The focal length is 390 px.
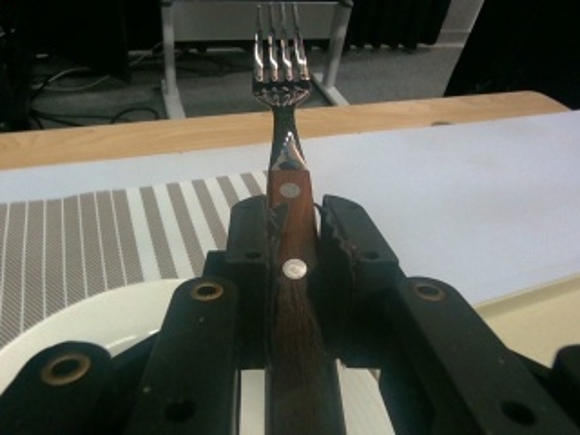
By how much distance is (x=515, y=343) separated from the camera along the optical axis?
271 mm

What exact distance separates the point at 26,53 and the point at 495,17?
67.19 inches

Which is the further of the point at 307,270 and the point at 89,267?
the point at 89,267

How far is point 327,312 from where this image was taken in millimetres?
87

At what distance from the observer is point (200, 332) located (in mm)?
61

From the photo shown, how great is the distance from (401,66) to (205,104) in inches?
45.96

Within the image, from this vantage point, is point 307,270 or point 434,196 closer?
point 307,270

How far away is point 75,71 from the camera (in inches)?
66.87

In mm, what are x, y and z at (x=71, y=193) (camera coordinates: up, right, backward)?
(20, -180, -310)

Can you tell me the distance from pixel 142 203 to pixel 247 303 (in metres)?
0.261

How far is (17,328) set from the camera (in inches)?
8.76

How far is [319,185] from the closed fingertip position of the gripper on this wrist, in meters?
0.257

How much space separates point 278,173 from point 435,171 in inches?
12.97

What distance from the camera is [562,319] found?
292 millimetres

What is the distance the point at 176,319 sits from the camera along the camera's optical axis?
0.064 metres

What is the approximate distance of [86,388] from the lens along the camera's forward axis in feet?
0.169

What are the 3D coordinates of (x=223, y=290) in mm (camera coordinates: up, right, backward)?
(-14, -12, -72)

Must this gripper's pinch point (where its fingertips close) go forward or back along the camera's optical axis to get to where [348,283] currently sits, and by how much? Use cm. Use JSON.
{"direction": "back", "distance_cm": 3.5}

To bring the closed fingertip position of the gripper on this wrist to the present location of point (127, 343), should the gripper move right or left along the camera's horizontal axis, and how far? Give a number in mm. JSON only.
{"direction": "left", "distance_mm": 86}

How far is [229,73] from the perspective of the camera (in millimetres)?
1890

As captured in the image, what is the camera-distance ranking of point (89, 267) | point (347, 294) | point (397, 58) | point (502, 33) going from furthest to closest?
point (397, 58)
point (502, 33)
point (89, 267)
point (347, 294)

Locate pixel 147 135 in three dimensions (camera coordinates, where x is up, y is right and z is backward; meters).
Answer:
(0.091, -0.157, -0.422)

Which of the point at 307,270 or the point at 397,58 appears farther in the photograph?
the point at 397,58

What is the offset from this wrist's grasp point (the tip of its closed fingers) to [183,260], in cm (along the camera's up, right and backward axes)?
(-2.3, -7.7, -16.5)

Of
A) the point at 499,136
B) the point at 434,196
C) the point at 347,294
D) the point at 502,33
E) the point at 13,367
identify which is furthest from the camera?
the point at 502,33
